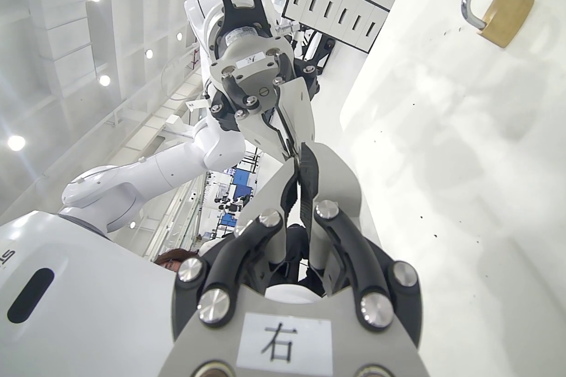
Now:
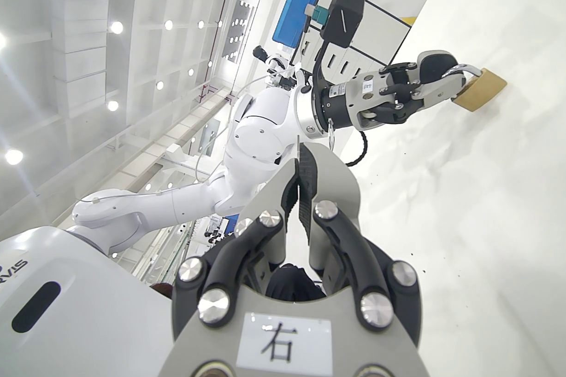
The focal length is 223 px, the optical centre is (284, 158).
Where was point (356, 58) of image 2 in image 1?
[355, 3]
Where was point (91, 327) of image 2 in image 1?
[92, 308]
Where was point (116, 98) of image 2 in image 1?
[107, 72]
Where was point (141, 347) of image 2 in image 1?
[146, 322]
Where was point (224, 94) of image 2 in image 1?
hidden
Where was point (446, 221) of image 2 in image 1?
[463, 180]
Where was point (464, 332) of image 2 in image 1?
[482, 304]
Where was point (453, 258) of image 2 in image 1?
[470, 222]
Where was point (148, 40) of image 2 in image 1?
[130, 5]
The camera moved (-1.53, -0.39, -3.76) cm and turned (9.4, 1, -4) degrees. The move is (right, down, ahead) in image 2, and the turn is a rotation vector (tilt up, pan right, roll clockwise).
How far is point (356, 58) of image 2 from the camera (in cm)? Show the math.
Match in image 1: (355, 3)
Lens distortion: small
Without the rotation = (355, 3) rotated by (-9.4, -1, 4) degrees = (353, 57)
Shift in x = 353 - 356 = -3 px, too small to triangulate
Depth by eye: about 193.5 cm
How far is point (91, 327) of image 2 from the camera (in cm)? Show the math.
Match in image 1: (92, 308)
Lens distortion: too large to triangulate
Depth by eye: about 26.9 cm
